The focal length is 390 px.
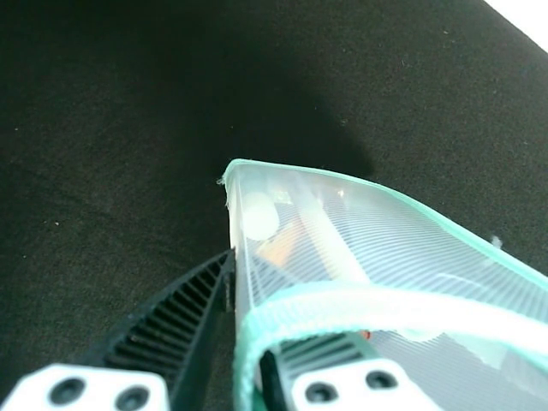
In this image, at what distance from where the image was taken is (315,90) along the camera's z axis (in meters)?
0.227

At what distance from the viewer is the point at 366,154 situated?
0.239 metres

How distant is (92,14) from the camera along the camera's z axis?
20.4 cm

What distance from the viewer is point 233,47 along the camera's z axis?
0.216m

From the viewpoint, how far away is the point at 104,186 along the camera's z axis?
0.725ft

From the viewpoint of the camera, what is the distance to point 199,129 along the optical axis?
222 mm

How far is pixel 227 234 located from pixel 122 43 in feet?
0.395

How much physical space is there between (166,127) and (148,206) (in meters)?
0.047

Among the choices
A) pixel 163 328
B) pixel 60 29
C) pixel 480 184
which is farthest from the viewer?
pixel 480 184

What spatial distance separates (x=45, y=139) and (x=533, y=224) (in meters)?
0.310

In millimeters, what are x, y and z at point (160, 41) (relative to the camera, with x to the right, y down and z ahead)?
(-56, -86, 211)

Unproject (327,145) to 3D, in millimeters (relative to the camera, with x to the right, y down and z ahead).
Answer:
(38, -33, 234)

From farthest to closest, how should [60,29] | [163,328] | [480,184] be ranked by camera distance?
[480,184] → [60,29] → [163,328]

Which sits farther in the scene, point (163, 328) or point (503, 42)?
point (503, 42)

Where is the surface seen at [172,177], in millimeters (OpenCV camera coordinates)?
(-53, -13, 225)

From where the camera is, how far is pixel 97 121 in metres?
0.214

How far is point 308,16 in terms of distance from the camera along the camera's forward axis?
8.63 inches

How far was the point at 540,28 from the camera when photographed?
23.8 cm

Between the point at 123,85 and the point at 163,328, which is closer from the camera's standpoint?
the point at 163,328

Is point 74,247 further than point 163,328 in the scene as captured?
Yes

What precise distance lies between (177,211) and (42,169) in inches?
2.99

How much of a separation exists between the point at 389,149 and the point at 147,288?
0.170m

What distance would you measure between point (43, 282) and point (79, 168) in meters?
0.071
